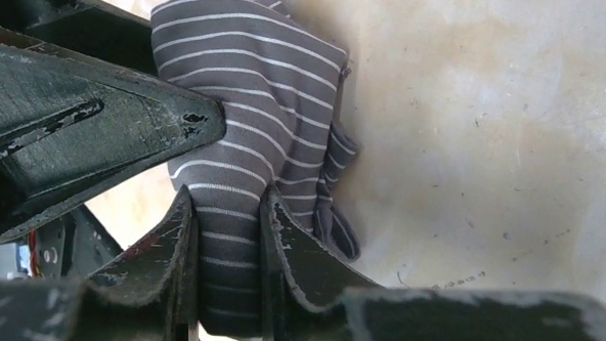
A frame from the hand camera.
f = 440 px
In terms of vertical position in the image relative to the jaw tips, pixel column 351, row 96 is further up.
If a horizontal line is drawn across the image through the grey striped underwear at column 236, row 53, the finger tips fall below it.
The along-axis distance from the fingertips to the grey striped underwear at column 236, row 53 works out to 0.030 metres.
